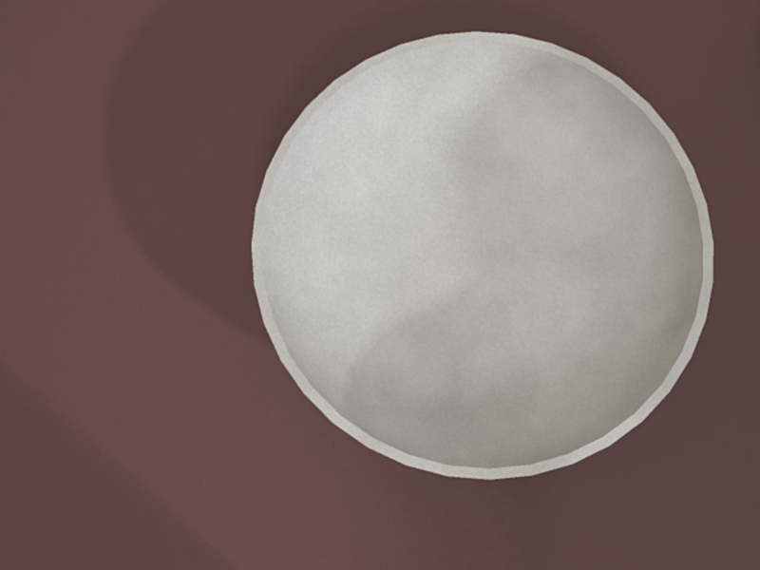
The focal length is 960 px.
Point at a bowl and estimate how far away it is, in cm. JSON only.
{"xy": [483, 256], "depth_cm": 31.7}
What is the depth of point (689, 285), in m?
0.29
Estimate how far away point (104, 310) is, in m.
0.32
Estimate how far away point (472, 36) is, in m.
0.30
